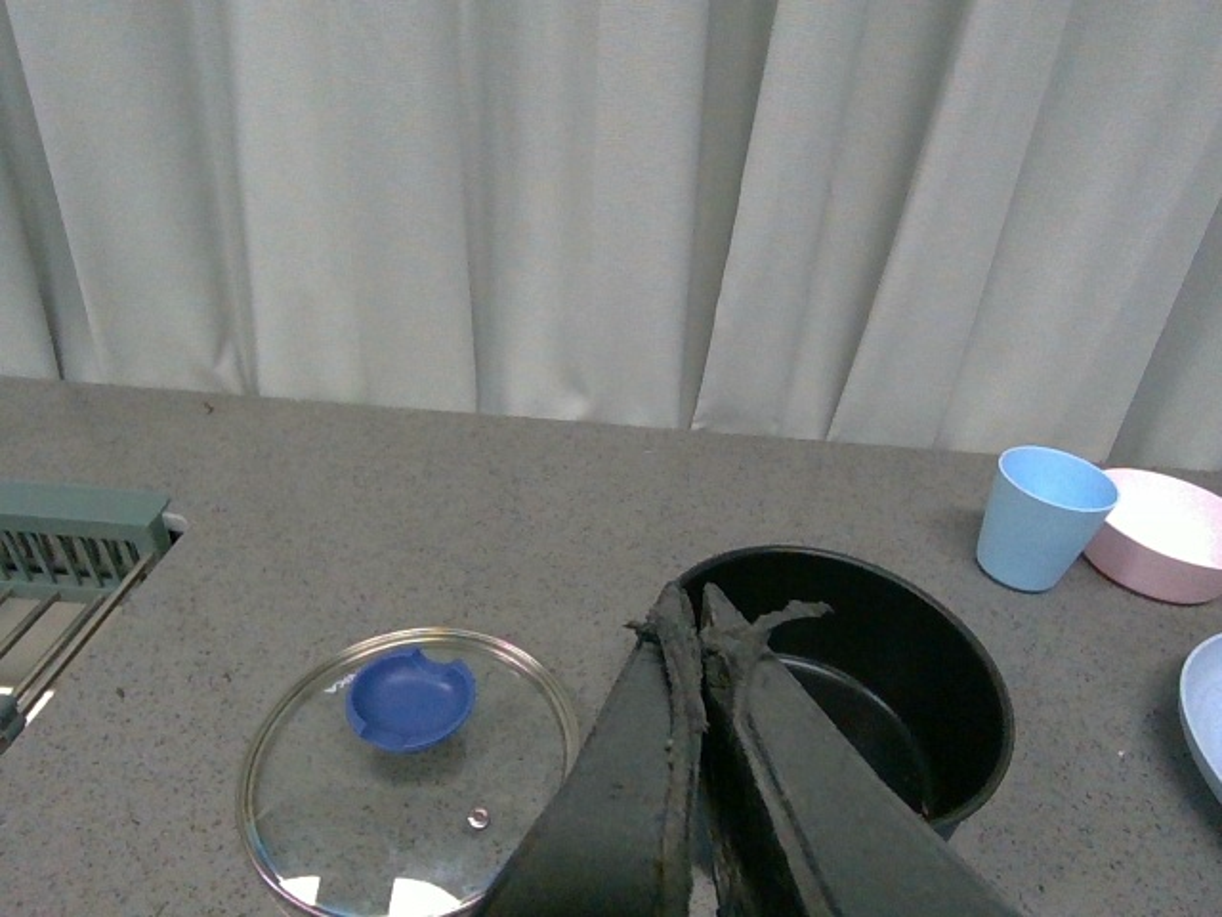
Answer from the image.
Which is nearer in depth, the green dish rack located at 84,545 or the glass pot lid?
the glass pot lid

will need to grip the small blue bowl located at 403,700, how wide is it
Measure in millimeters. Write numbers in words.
fifty-nine millimetres

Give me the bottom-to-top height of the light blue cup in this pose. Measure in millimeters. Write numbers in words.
eighty millimetres

